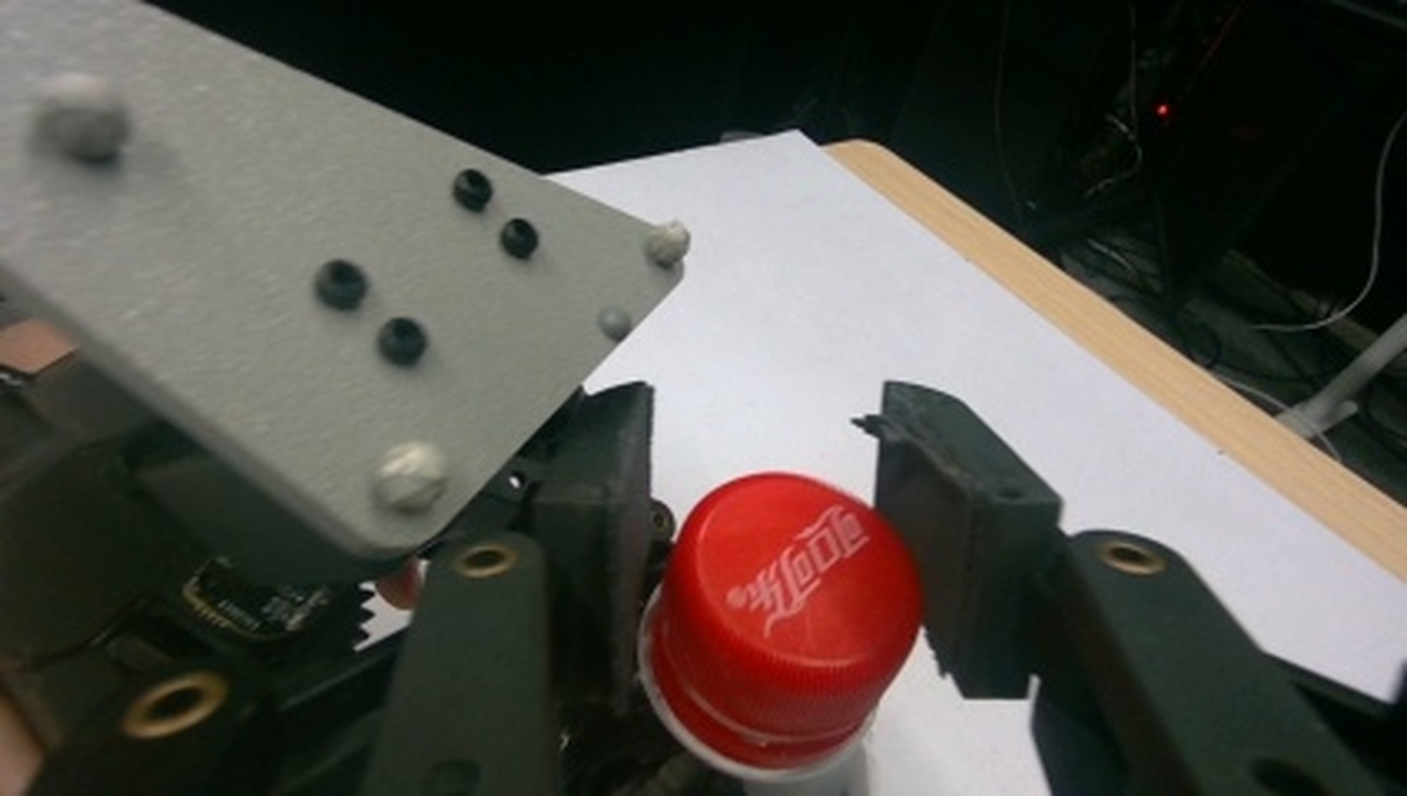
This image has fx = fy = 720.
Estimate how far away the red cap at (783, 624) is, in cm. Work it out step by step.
Actual size ≈ 2.9 cm
Edges: (672, 558), (886, 686)
Size in pixels = √((886 − 672)² + (686 − 558)²) = 249 px
Depth = focal length × actual size / size in pixels = 720 × 2.9 / 249 = 8.4 cm
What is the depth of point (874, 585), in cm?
8.5
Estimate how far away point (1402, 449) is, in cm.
148.4
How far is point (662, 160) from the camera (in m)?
0.553
